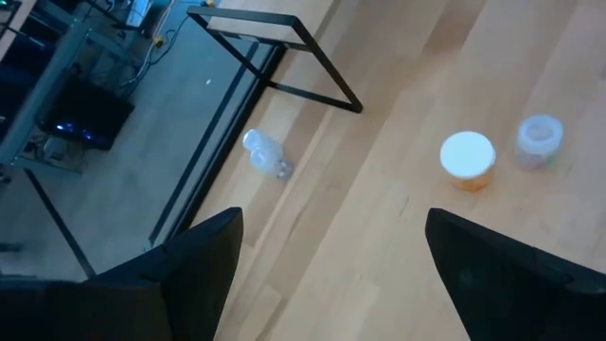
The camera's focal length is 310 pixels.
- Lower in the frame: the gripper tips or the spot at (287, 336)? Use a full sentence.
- The spot at (287, 336) is lower in the frame.
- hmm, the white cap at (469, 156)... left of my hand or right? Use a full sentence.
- The white cap at (469, 156) is positioned to the gripper's right.
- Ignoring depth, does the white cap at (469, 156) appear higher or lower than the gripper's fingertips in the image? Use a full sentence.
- In the image, the white cap at (469, 156) appears higher than the gripper's fingertips.
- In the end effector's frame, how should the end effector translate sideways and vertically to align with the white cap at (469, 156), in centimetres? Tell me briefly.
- Shift 14.0 centimetres right and 2.6 centimetres down.
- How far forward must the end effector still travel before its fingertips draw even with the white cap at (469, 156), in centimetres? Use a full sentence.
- The gripper's remaining advance to be level with the white cap at (469, 156) is 17.4 centimetres.
